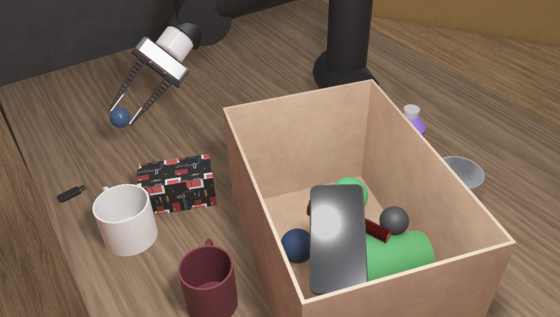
> What's the distance to the box at [178, 183] from the camera position? Answer in meters. Roughly is fine. Answer in JSON.
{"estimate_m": 0.89}
> Can you tell if the point at [423, 274] is closer to the camera than the point at [10, 311]? Answer in JSON.
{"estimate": true}
> From where this photo was taken, how far away is the mug at [207, 274]? Answer in meters. Roughly is fine. Answer in JSON.
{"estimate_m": 0.79}
